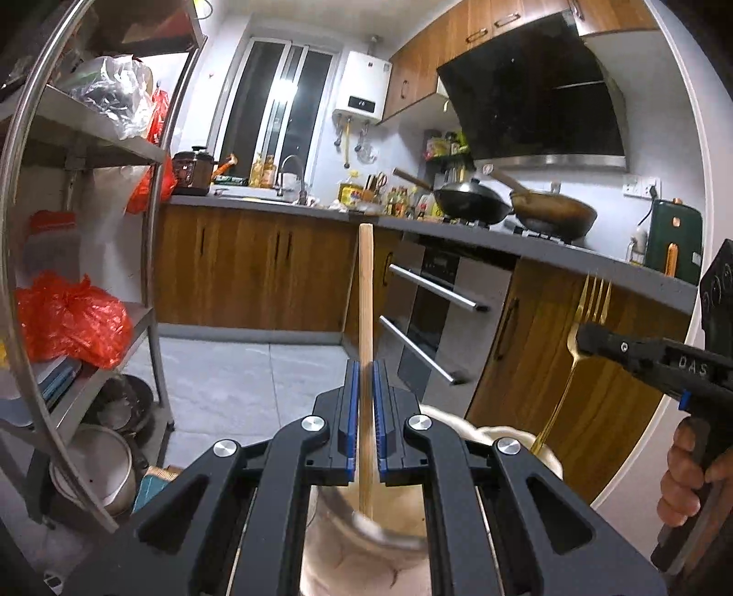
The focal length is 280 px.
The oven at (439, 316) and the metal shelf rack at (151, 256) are 0.86 meters apart.
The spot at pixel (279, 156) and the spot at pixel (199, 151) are 0.73 meters apart.
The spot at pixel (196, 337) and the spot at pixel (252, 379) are 0.48 meters apart.
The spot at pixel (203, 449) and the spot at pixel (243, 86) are 2.31 meters apart.
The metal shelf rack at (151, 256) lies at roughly 0.61 meters from the camera.
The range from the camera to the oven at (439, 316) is 0.84 meters.
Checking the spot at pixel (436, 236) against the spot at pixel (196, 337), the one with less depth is the spot at pixel (436, 236).
